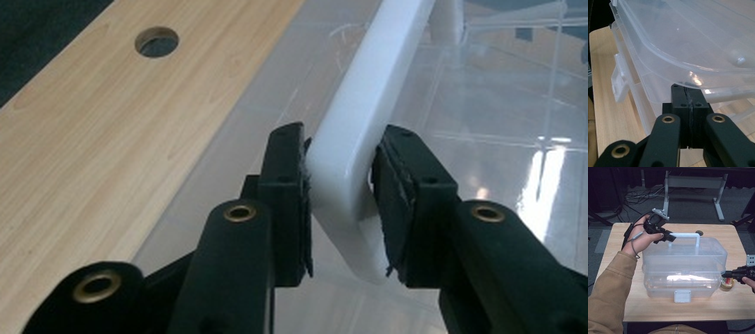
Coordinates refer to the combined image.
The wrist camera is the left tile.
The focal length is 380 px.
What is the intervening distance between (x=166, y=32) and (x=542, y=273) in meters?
0.472

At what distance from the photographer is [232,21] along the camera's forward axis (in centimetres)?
46.1

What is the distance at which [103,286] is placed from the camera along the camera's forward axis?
0.064 meters

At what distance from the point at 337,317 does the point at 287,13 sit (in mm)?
360

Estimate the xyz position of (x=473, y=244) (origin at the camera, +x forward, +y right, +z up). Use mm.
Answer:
(67, 33, -14)

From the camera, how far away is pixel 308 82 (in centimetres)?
41.8

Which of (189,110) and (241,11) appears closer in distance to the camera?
(189,110)

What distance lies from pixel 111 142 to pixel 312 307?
0.817 feet

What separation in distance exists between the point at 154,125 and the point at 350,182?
0.334m

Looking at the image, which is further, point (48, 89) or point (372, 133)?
point (48, 89)

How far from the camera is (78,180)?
359 mm

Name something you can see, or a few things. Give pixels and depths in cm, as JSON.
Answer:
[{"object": "white handle", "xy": [379, 64], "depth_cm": 11.7}]

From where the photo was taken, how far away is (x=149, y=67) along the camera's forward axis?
0.422m

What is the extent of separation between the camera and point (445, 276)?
8.0cm

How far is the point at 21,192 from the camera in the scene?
0.352 metres

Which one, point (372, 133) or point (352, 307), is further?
point (352, 307)

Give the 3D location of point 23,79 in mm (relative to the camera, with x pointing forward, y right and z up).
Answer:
(1225, -858, 281)

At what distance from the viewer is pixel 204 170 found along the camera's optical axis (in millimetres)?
367
